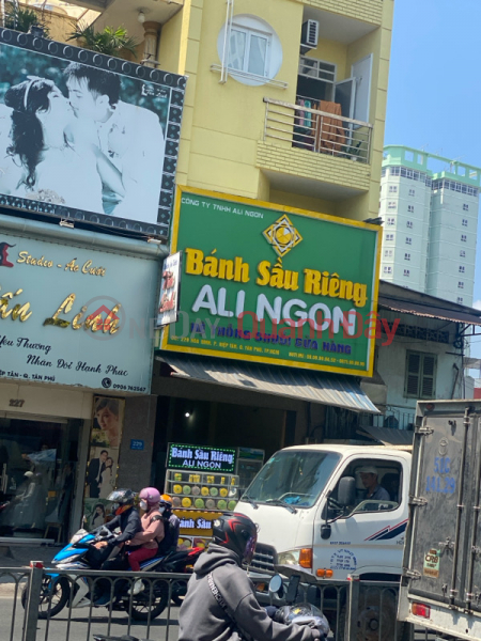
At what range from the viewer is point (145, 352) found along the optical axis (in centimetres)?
1580

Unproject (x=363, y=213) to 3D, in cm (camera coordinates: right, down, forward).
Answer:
(264, -230, 1861)

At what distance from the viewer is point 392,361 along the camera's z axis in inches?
794

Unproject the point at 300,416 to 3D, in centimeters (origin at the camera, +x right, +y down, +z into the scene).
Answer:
(129, 204, 1853)

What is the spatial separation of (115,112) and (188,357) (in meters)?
4.69

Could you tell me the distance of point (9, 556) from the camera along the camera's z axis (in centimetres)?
1534

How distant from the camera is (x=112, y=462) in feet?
53.7

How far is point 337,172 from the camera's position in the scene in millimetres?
18141

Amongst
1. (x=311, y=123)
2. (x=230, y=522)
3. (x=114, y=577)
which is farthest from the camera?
(x=311, y=123)

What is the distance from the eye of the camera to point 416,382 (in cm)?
2050

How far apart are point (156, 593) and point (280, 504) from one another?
173 centimetres

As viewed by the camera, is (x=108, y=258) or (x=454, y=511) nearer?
(x=454, y=511)

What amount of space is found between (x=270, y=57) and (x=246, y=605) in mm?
15343

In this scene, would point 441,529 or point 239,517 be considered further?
point 441,529

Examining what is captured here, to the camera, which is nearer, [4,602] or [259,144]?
[4,602]

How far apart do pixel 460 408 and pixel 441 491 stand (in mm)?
737

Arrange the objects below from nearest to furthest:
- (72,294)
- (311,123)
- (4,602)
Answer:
(4,602), (72,294), (311,123)

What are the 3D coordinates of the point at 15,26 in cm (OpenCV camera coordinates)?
(-430, -563, 1662)

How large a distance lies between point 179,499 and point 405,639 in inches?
231

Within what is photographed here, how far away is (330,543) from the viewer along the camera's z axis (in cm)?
938

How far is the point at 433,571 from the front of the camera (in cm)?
741

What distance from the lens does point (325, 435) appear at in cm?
1841

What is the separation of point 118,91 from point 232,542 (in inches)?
507
